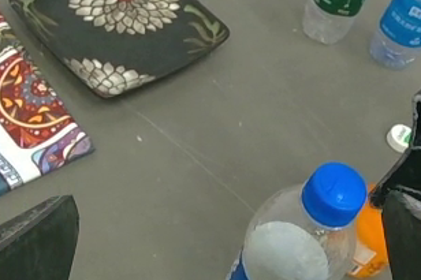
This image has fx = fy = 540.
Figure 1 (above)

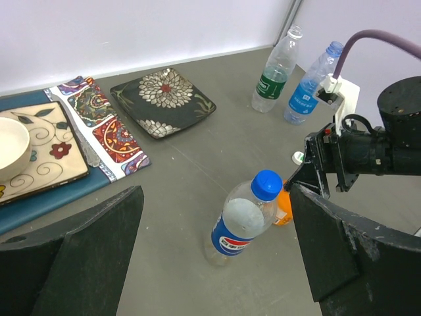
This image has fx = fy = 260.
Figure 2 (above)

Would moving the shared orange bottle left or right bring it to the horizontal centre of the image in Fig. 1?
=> left
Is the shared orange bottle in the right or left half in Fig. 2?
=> right
